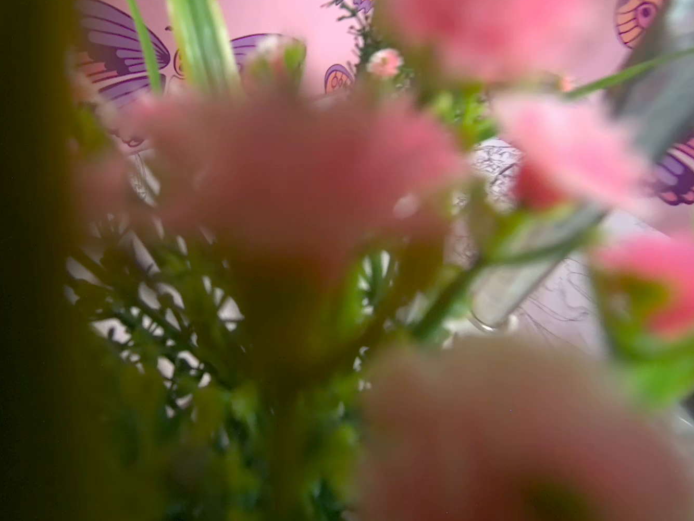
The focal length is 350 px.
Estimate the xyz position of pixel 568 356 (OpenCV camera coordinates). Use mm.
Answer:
(26, 11, 47)

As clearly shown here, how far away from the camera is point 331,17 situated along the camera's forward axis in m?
0.50

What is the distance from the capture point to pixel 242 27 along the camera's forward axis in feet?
1.38

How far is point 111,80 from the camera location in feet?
1.14

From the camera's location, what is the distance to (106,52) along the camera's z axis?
33.0cm

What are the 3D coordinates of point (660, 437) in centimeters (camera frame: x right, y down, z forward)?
(3.2, 1.7, 4.2)

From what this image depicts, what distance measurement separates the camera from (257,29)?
433mm

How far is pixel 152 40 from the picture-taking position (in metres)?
0.35

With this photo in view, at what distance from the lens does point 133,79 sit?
36.2 cm

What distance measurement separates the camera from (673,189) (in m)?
0.49

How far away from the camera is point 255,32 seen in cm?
43.3

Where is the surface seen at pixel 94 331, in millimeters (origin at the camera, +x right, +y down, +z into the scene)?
(-32, 8, 39)
